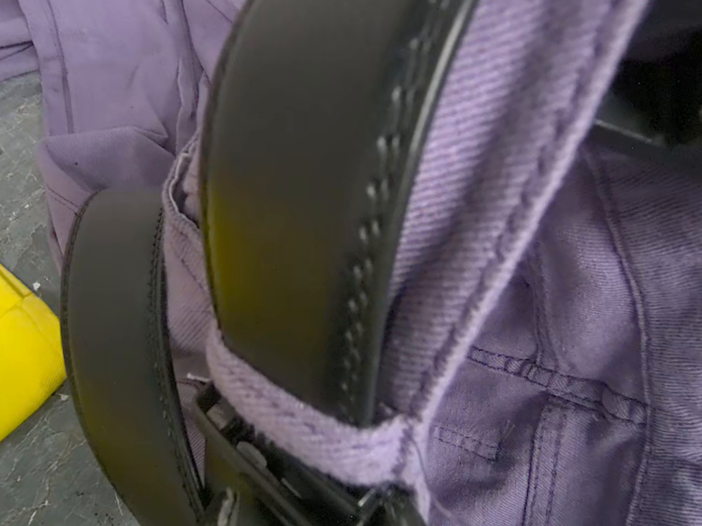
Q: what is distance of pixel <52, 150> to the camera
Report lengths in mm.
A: 314
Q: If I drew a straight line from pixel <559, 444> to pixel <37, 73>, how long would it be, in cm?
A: 46.2
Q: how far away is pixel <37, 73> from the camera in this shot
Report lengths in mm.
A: 379
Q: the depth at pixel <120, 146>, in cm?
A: 32.2
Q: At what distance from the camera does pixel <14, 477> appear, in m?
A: 0.249
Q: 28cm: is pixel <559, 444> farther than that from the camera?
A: no
